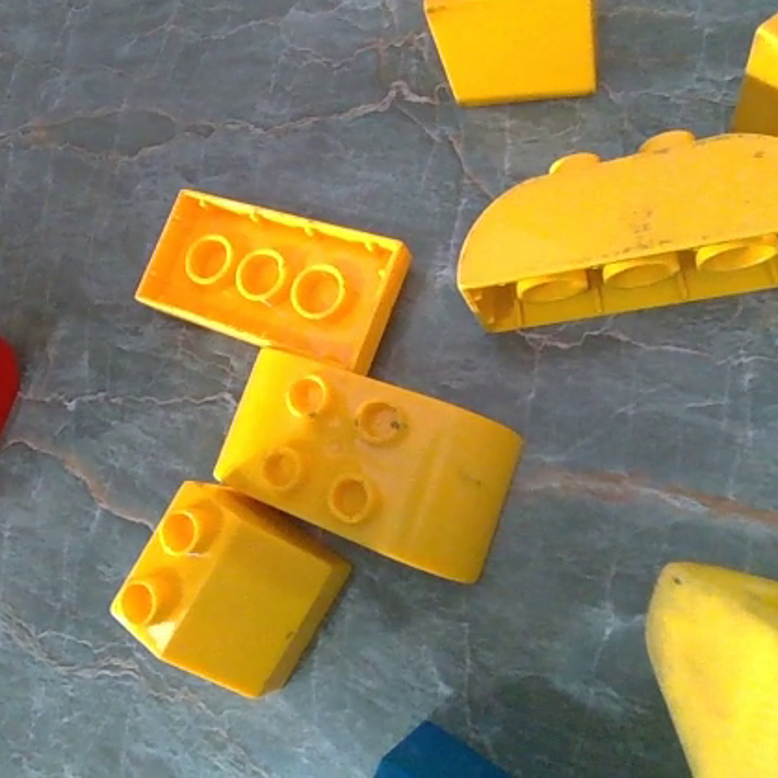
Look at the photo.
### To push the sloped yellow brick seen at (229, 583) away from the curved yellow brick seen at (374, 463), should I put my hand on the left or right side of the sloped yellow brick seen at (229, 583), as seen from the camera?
right

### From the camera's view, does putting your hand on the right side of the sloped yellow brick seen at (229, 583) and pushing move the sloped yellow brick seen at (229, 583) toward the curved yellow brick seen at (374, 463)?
no

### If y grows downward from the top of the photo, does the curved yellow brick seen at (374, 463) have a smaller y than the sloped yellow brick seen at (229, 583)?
yes

